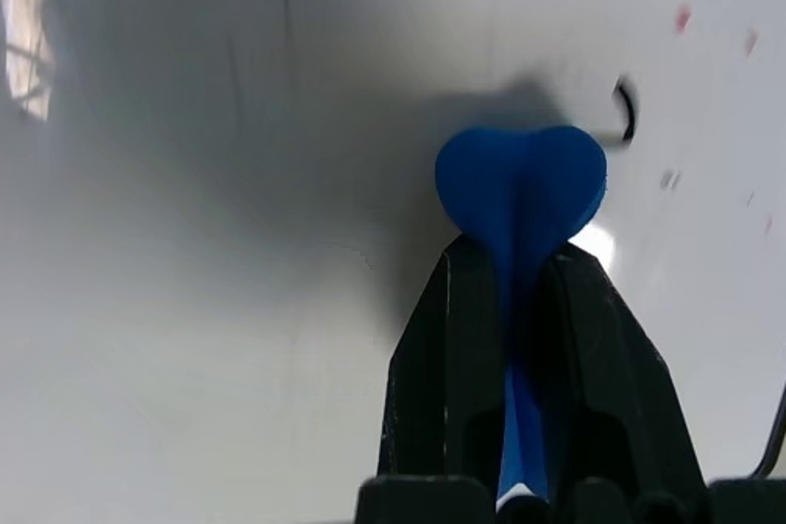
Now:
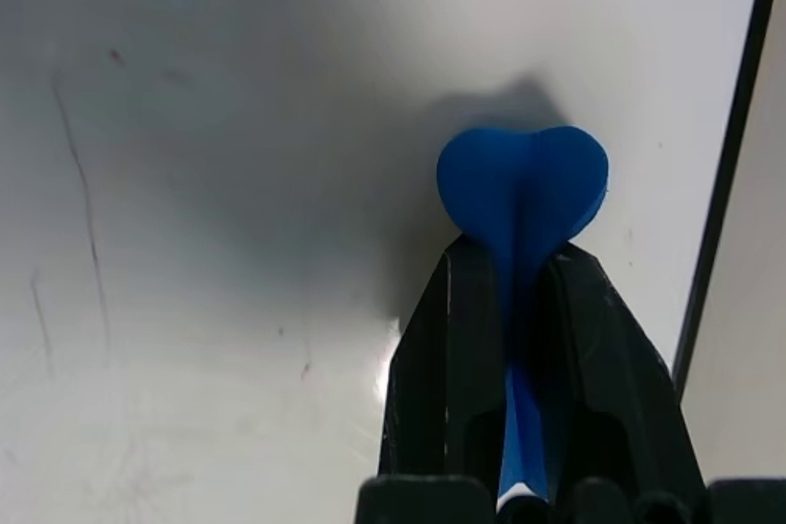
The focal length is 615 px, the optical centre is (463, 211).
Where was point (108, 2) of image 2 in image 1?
out of view
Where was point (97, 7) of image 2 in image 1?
out of view
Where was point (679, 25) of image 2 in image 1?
out of view
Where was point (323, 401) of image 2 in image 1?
hidden
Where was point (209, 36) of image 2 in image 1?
out of view
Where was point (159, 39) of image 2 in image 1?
out of view
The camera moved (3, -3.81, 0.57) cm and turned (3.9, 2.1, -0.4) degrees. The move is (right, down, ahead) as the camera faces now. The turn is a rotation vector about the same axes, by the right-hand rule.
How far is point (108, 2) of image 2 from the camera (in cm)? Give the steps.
Same point in image 1: out of view, so can't triangulate
Estimated depth ≈ 10.5 cm
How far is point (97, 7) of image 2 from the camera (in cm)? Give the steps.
Same point in image 1: out of view, so can't triangulate
Estimated depth ≈ 10.4 cm
